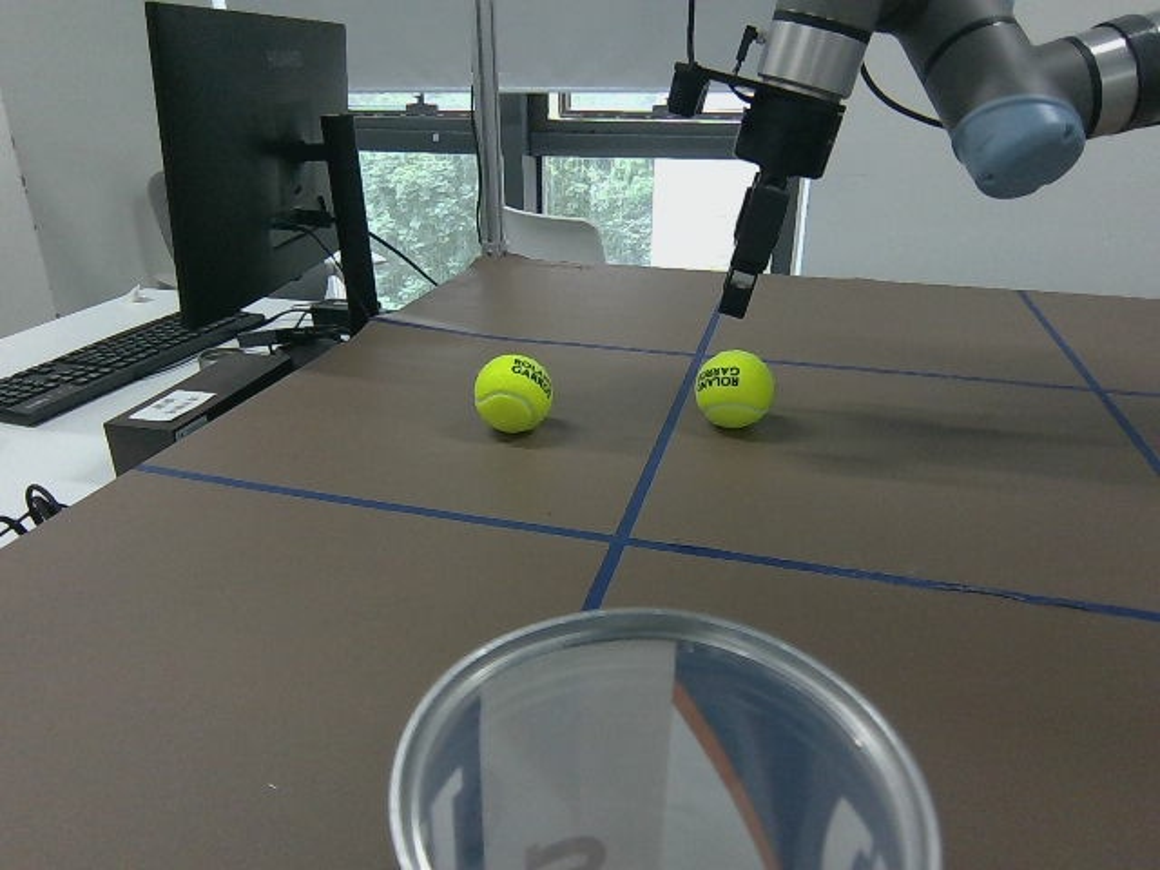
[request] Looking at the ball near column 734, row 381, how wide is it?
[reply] Approximately 65 mm
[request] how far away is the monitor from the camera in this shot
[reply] Approximately 968 mm
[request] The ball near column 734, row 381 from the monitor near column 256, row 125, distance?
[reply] Approximately 645 mm
